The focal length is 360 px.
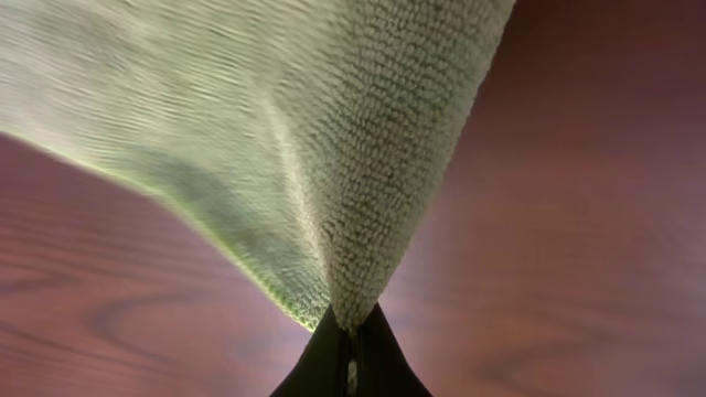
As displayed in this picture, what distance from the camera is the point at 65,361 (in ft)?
0.818

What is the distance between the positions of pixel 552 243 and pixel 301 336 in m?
0.133

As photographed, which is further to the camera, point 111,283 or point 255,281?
point 111,283

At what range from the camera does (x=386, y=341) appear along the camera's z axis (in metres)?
0.069

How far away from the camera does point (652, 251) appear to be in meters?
0.138

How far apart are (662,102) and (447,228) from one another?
81mm

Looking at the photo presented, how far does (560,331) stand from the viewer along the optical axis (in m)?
0.165

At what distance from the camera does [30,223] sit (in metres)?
0.185

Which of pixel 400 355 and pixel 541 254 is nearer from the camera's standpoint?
pixel 400 355

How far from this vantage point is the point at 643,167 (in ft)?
0.402

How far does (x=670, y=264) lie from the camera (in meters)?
0.139

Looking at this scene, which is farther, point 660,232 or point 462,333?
point 462,333

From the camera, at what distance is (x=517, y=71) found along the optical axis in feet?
0.375

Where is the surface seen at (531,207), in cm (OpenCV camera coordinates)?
(7.0, 0.4, 13.7)

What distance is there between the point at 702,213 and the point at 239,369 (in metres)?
0.238

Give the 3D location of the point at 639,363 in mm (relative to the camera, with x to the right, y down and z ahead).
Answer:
(136, 78, 167)

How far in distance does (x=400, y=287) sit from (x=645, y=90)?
11.6 centimetres

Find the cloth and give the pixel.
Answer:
(330, 143)
